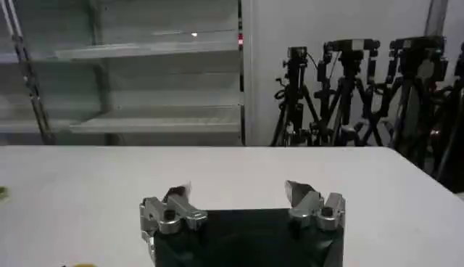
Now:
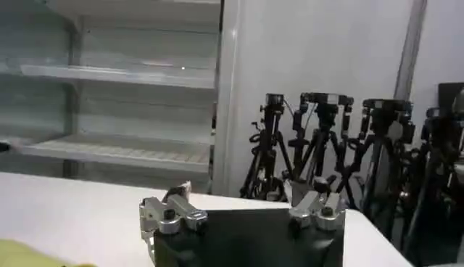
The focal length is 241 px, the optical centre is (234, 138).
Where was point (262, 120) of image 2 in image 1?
[286, 76]
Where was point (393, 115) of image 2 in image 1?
[423, 54]
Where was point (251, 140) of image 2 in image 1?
[276, 97]
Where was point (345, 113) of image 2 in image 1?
[371, 58]
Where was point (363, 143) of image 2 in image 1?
[391, 87]
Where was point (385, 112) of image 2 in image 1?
[414, 51]
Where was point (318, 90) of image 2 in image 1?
[342, 38]
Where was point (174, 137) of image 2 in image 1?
[201, 103]
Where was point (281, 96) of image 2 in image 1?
[304, 48]
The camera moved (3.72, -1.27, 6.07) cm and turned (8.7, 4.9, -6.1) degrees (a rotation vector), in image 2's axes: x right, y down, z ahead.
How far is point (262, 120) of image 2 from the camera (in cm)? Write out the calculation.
In image 1: (286, 76)
Lens distortion: small
Without the rotation = (286, 76) rotated by (-8.7, -4.9, 6.1) degrees = (268, 119)
Disparity in x = 268 - 262 = 6 px, too small to triangulate
Depth: about 118.3 cm
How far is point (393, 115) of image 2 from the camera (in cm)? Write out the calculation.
In image 1: (423, 54)
Lens distortion: small
Without the rotation = (423, 54) rotated by (-8.7, -4.9, 6.1) degrees = (392, 114)
Disparity in x = 392 - 393 = -1 px, too small to triangulate
Depth: about 109.1 cm
